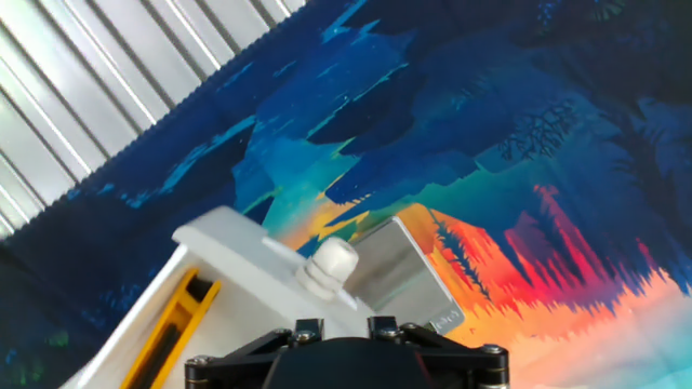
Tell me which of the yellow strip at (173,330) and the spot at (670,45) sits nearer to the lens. The yellow strip at (173,330).
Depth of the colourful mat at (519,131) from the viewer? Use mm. 420 mm.
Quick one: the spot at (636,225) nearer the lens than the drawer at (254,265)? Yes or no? No.
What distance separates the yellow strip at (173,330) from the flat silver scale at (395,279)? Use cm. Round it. 19 cm.
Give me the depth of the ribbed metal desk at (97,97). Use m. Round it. 0.42 m.
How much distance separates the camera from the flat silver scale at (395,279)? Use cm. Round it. 43 cm.
